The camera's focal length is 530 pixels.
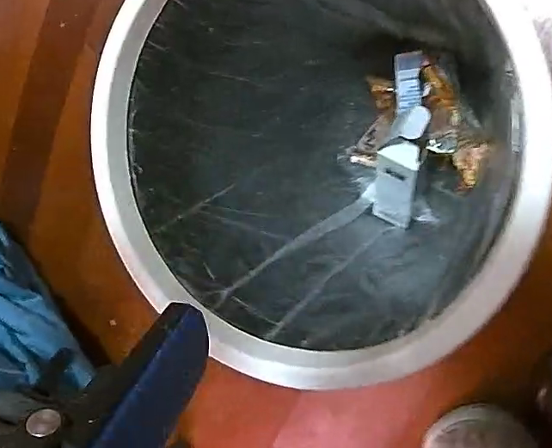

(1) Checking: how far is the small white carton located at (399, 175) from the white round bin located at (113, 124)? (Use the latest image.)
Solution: ~212 mm
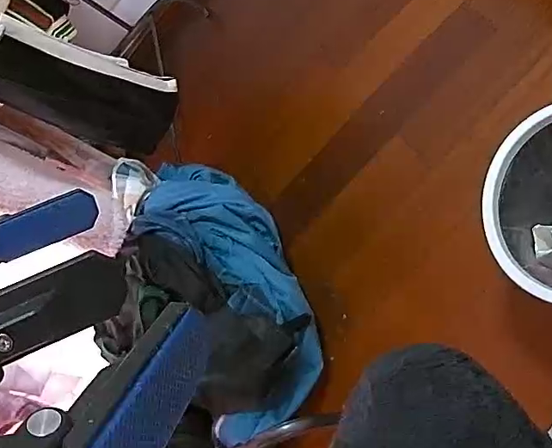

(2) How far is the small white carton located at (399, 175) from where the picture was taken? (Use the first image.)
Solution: ~390 mm
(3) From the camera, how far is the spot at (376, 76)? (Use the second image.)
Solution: ~1078 mm
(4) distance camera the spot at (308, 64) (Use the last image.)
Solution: ~1224 mm
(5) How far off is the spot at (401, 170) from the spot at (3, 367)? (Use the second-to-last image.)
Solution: ~543 mm
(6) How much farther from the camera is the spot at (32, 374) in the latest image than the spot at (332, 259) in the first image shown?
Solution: 406 mm
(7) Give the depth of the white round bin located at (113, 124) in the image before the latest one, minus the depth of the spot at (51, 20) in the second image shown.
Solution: -784 mm
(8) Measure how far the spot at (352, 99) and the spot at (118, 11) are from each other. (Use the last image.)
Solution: ~1043 mm
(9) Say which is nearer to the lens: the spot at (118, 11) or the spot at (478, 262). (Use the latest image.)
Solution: the spot at (478, 262)
